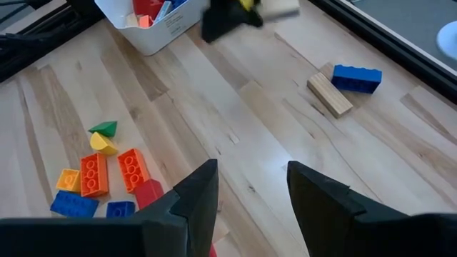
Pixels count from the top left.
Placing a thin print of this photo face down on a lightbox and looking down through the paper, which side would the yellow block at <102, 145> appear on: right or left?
right
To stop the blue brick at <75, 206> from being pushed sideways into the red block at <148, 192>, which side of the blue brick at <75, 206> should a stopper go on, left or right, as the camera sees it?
right
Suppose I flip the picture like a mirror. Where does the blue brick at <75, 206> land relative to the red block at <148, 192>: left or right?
right
